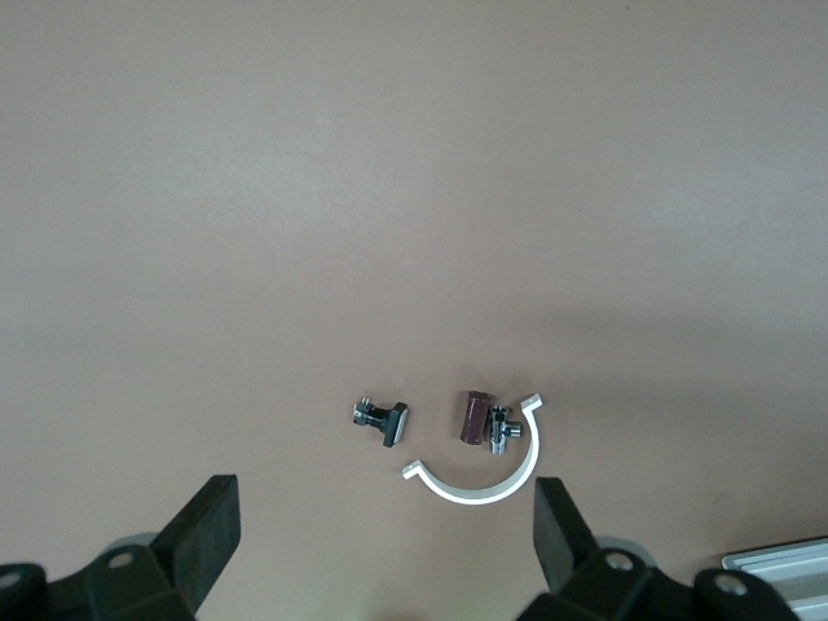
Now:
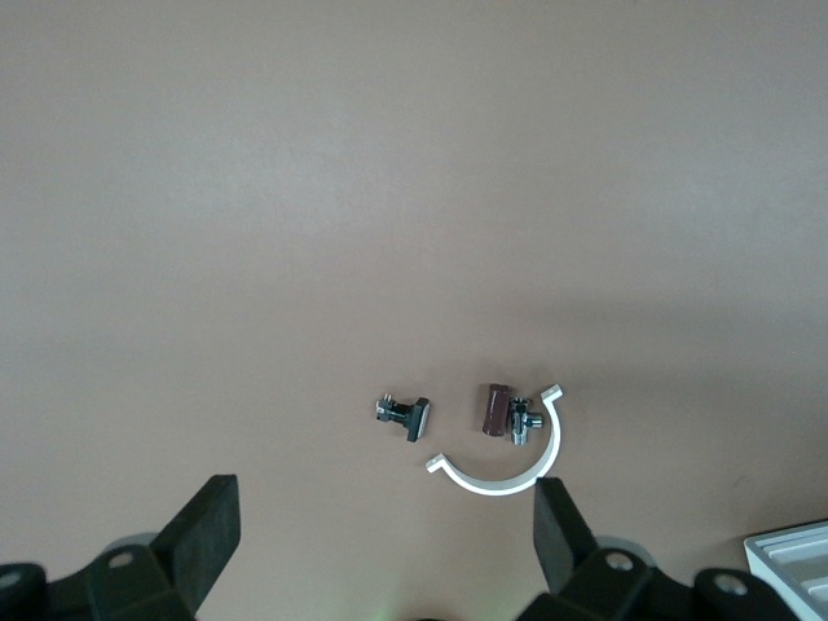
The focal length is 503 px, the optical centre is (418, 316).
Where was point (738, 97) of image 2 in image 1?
[728, 109]
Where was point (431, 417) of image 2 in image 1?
[408, 422]
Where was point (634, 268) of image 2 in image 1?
[619, 278]
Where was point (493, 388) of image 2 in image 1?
[472, 396]
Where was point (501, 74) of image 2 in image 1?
[489, 77]
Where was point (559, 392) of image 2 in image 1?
[539, 402]
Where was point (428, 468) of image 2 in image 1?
[404, 475]
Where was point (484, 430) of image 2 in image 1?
[462, 437]
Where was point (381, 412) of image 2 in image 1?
[358, 415]
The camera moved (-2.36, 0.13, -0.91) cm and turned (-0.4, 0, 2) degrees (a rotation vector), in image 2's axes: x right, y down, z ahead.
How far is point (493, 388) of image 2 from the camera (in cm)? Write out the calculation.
In image 1: (472, 396)
Lens distortion: small
With the camera's turn undone = (472, 396) rotated by (0.4, 0, -2) degrees = (475, 390)
Parallax in x = 475 − 493 = -18 px
Pixels from centre = 475 − 418 = 57 px
Depth = (focal length × move right − pixels from centre × move ahead) ÷ parallax = (503 × (-2.36) − 57 × (-0.91)) ÷ (-18) = (-1187.08 − (-51.87)) ÷ (-18) = -1135.21 ÷ (-18) = 63.1 cm
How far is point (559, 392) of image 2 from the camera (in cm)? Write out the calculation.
In image 1: (539, 402)
Lens distortion: small
With the camera's turn undone = (539, 402) rotated by (0.4, 0, -2) degrees = (542, 394)
Parallax in x = 542 − 559 = -17 px
Pixels from centre = 542 − 418 = 124 px
Depth = (focal length × move right − pixels from centre × move ahead) ÷ parallax = (503 × (-2.36) − 124 × (-0.91)) ÷ (-17) = (-1187.08 − (-112.84)) ÷ (-17) = -1074.24 ÷ (-17) = 63.2 cm
